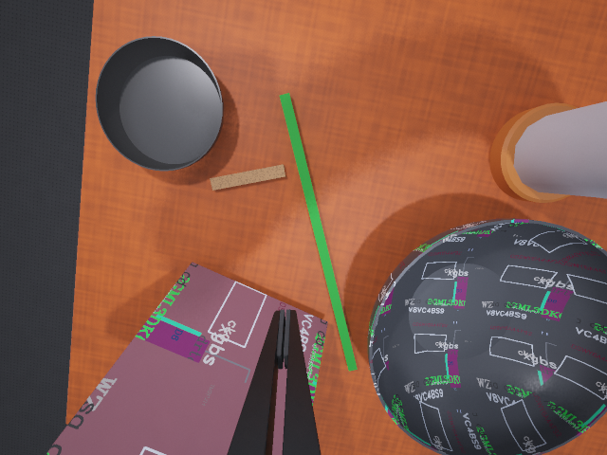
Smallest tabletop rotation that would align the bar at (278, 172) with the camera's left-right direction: 11 deg
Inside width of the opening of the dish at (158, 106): 11.1 cm
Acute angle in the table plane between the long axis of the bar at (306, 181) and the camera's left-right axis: 76 deg
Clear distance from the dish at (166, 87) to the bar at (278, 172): 1.9 cm
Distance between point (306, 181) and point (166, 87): 16.1 cm
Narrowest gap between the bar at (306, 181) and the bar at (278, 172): 1.3 cm
